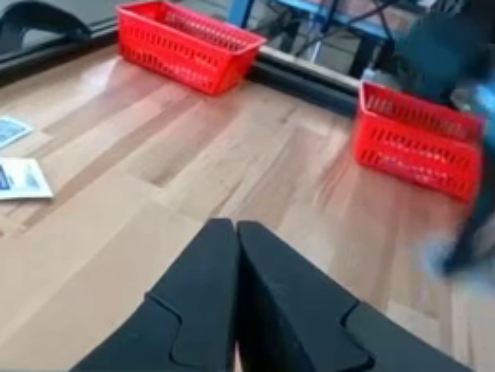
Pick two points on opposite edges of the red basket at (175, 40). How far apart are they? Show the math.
True size ≈ 15.1 cm
Opposite edges: (119, 20), (247, 70)
Size in pixels = √((247 - 119)² + (70 - 20)²) = 137 px
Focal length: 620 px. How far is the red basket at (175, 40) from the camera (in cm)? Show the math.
Distance = focal length · true size / size in pixels = 620 · 15.1 / 137 = 68.3 cm
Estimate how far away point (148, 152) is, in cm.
50.9
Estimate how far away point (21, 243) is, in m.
0.359
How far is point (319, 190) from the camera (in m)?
0.528
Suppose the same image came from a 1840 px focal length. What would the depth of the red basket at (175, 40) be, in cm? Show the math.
Distance = focal length · true size / size in pixels = 1840 · 15.1 / 137 = 202.8 cm
